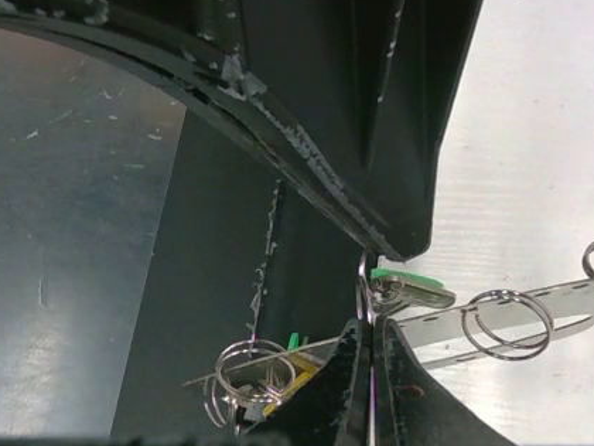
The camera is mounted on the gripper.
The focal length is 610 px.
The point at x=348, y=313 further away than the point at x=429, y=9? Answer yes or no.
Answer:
yes
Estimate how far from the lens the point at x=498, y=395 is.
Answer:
Depth: 29.8 centimeters.
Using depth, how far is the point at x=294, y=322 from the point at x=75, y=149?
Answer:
Roughly 17.6 centimeters in a straight line.
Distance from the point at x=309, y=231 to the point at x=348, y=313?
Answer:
roughly 5.3 centimeters
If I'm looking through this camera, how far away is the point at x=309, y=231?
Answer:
Its depth is about 34.9 centimeters.
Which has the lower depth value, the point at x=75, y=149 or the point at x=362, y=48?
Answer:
The nearer one is the point at x=362, y=48.
